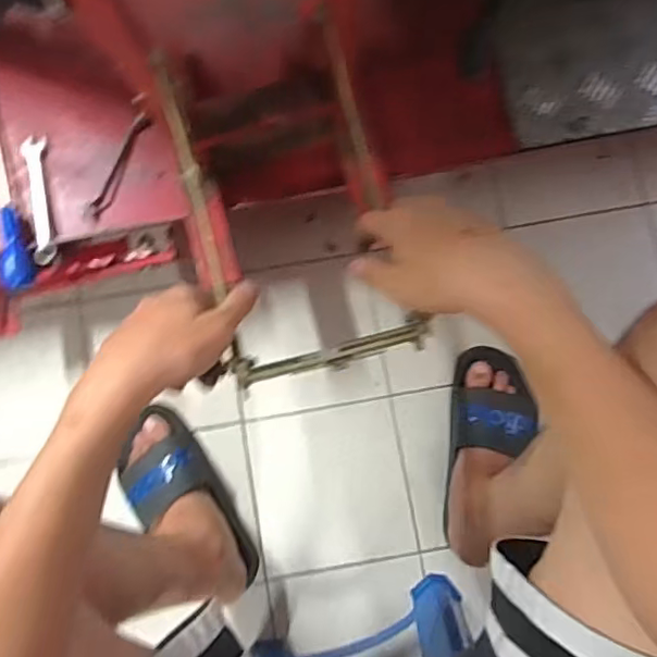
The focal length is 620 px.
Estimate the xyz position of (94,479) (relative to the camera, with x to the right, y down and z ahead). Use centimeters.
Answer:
(-13.2, 8.2, 35.6)

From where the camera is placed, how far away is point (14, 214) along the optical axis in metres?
0.666

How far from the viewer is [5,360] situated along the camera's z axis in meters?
0.847

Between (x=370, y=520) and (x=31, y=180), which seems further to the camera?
(x=370, y=520)

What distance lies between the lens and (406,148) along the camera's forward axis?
2.205ft

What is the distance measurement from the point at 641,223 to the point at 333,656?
0.696m

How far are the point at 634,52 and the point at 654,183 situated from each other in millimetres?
220

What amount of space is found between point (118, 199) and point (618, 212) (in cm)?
67.9

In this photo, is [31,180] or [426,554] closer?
[31,180]

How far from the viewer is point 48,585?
13.49 inches

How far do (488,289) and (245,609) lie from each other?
622 millimetres

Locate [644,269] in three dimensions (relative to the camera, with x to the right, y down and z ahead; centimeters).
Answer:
(43.6, -8.7, 86.5)

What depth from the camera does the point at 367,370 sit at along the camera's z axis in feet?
2.728

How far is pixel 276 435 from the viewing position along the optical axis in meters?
0.830

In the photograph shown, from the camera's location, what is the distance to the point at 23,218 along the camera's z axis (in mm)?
673

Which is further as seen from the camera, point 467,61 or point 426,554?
point 426,554

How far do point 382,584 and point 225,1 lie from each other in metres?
0.734

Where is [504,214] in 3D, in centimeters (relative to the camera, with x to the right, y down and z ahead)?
(24.1, -16.2, 85.4)

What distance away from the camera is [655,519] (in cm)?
33.6

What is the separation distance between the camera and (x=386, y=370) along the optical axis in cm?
83.8

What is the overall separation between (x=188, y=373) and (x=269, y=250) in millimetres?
528
